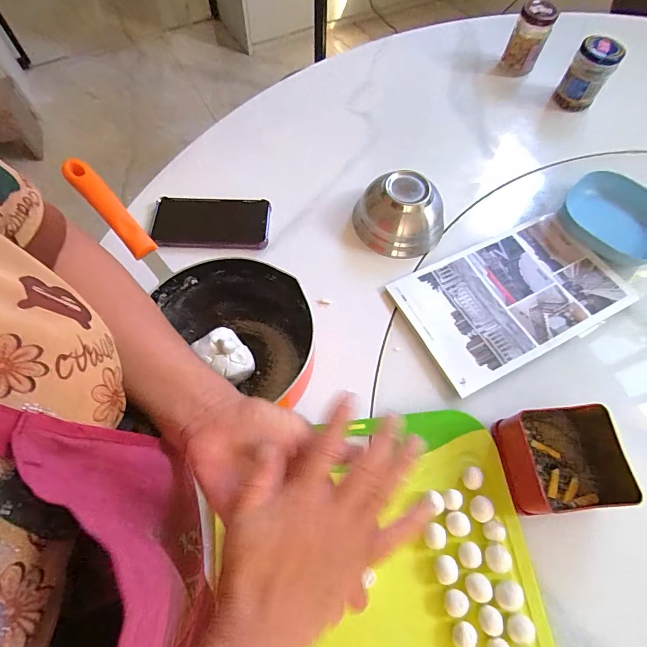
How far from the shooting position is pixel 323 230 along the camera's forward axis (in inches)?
22.20

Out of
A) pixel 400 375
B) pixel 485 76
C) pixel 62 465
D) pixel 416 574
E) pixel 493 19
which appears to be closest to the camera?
pixel 62 465

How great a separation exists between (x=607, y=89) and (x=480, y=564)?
84.3cm

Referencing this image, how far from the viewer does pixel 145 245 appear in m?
0.402

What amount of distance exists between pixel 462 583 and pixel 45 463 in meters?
0.356

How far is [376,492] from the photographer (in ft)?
0.827

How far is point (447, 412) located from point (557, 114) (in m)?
0.607

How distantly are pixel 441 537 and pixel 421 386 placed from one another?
0.154 metres

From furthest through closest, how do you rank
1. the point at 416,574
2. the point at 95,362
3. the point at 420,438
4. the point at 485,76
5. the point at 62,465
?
the point at 485,76
the point at 420,438
the point at 416,574
the point at 95,362
the point at 62,465

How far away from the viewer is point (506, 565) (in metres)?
0.358

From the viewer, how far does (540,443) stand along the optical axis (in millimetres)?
420

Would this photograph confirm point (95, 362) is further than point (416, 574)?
No

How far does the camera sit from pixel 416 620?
1.148 ft

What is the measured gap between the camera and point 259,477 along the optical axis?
0.787 ft

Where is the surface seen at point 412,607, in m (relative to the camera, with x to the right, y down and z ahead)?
(0.081, 0.257, 0.354)

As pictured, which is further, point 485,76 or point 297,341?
point 485,76

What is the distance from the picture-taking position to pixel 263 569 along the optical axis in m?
0.217

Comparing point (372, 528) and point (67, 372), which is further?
point (372, 528)

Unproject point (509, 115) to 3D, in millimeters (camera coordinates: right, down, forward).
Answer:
(346, -387, 728)

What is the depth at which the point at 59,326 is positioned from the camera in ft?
0.615

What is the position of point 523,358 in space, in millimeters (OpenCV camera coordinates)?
(237, 41, 463)

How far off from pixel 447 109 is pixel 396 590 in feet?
2.526

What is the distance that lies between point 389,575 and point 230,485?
204 millimetres
